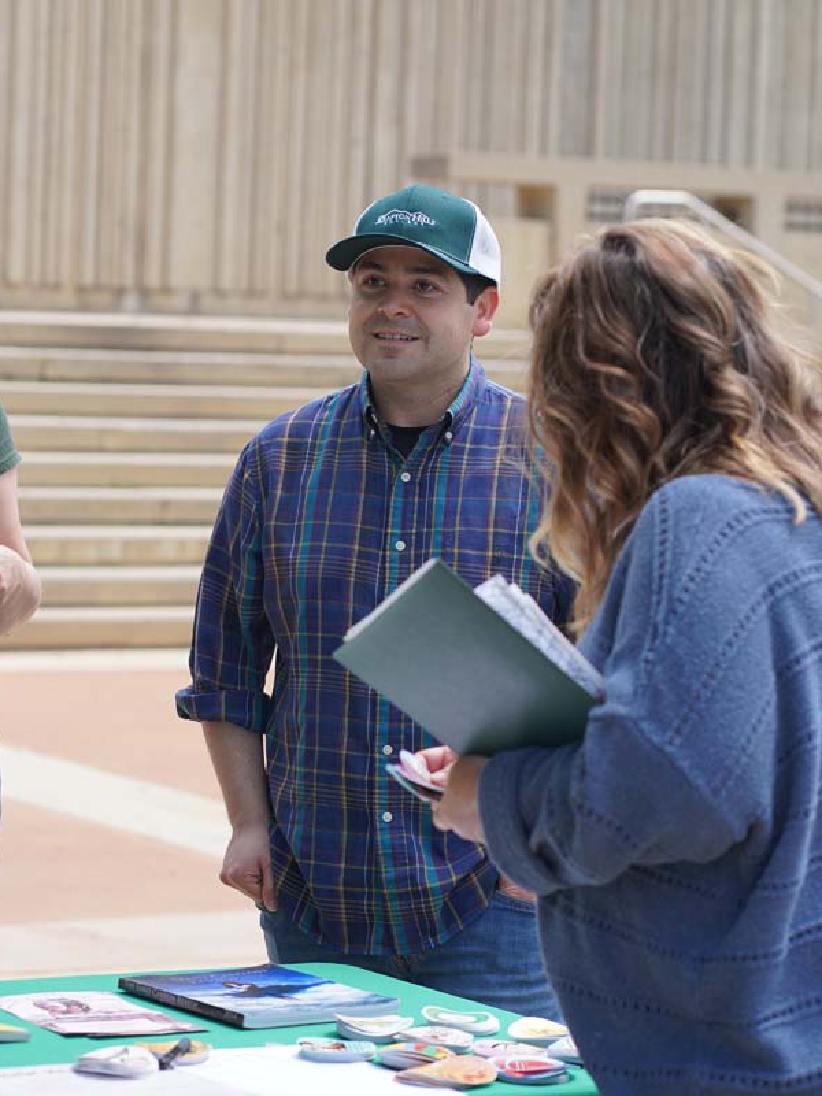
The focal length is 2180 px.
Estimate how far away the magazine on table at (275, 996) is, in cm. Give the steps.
Edge pixels: (132, 996), (389, 996)
Real size: about 30.2 cm
Apparent size = 389 - 132 = 257 px
Distance = focal length * real size / apparent size = 2180 * 30.2 / 257 = 256.2 cm
